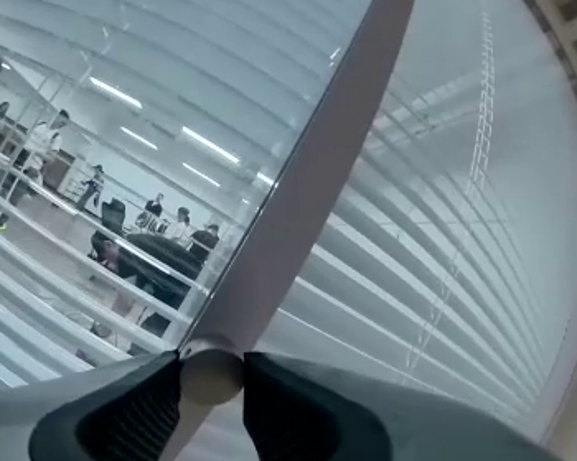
(1) Which would the camera see as farther away: the spot at pixel (251, 288) or the pale tilt wand located at (211, 376)?
Solution: Of the spot at pixel (251, 288) and the pale tilt wand located at (211, 376), the camera is farther from the spot at pixel (251, 288).
(2) I'd like the distance from the camera to the spot at pixel (218, 372).
Solution: Measured from the camera, the spot at pixel (218, 372) is 3.5 in away.
(3) From the viewpoint of this shot, is the spot at pixel (269, 223) under 2 in away? Write 1 for yes and 0 for no.
Solution: 0
(4) How much distance separates the camera from the spot at pixel (274, 270)?
Solution: The distance from the camera to the spot at pixel (274, 270) is 4.5 in.
(5) depth from camera for the spot at pixel (251, 264)
Solution: In this image, the depth of the spot at pixel (251, 264) is roughly 4.3 in.
